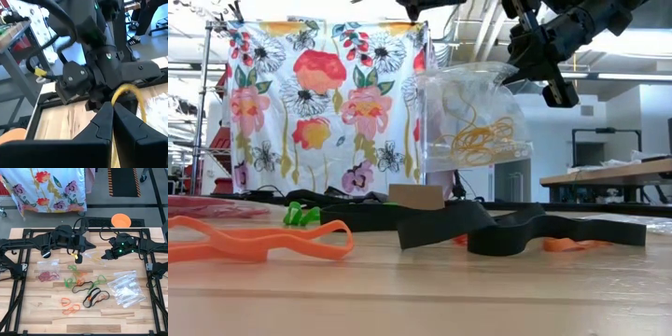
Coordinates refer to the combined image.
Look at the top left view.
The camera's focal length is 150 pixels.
Looking at this photo, what's the depth of the spot at column 23, row 135, in meters? Use a full sentence.
Measured from the camera, the spot at column 23, row 135 is 0.620 m away.
Tell me the distance between the camera and the spot at column 33, row 25. (Unit: meters) Use a full sentence.
Relative to the camera, the spot at column 33, row 25 sits at a depth of 2.667 m.
I'd like the distance from the camera to the spot at column 151, row 120. (Unit: meters) Use a full sentence.
The spot at column 151, row 120 appears at a camera distance of 0.446 m.
From the camera's point of view, is the spot at column 63, row 18 or the spot at column 100, row 54 farther away? Use a full sentence.
Between the spot at column 63, row 18 and the spot at column 100, row 54, the one that lies farther from the camera is the spot at column 100, row 54.
How far away from the viewer does the spot at column 102, row 36 sit, in meters? Use a full sentence.
The camera depth at the spot at column 102, row 36 is 0.214 m.
From where this photo was taken, how far away is the spot at column 89, row 137, in meters? Use a full sentence.
Looking through the camera, the spot at column 89, row 137 is about 0.060 m away.
Estimate the true distance between the spot at column 102, row 36 and the spot at column 100, row 54. (Unit: meters) Use a full sentence.
The real-world distance between the spot at column 102, row 36 and the spot at column 100, row 54 is approximately 0.028 m.
